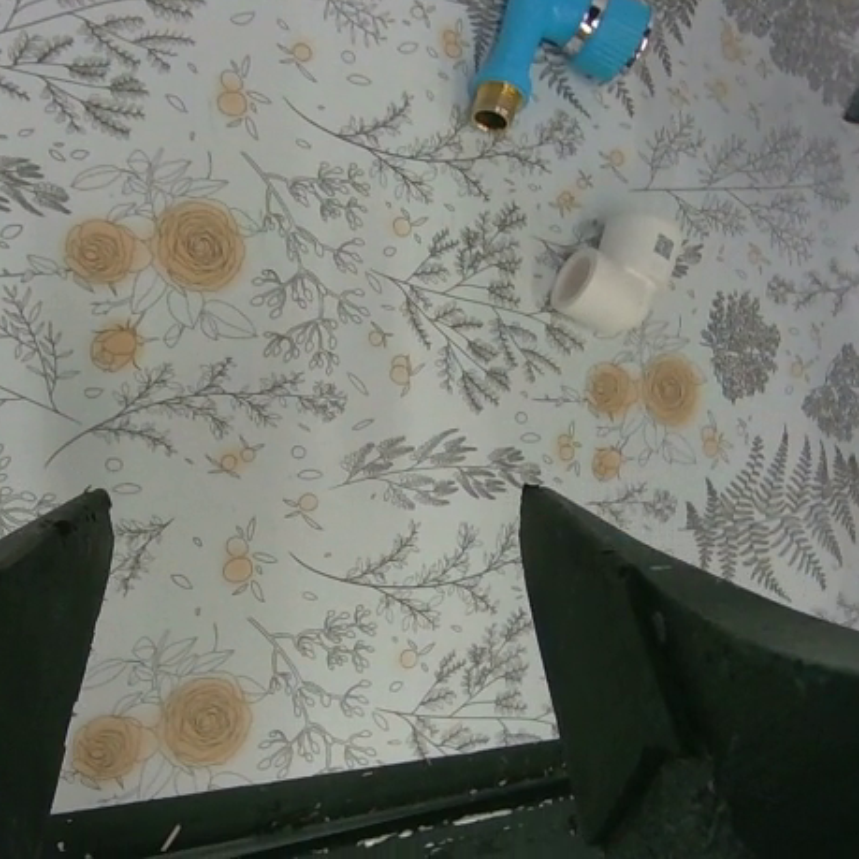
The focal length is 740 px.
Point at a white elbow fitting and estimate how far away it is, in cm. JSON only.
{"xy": [605, 287], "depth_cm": 34.4}
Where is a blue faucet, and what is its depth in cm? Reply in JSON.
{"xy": [597, 27], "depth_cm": 34.6}
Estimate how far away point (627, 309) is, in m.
0.349
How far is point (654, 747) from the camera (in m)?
0.089
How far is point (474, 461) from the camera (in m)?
0.356
